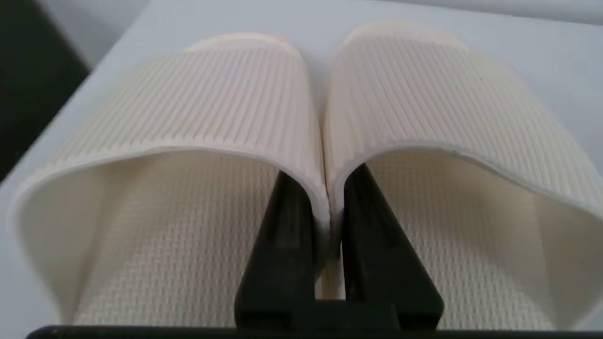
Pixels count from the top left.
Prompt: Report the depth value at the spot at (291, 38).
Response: 28.4 centimeters

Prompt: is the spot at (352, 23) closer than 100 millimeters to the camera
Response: no

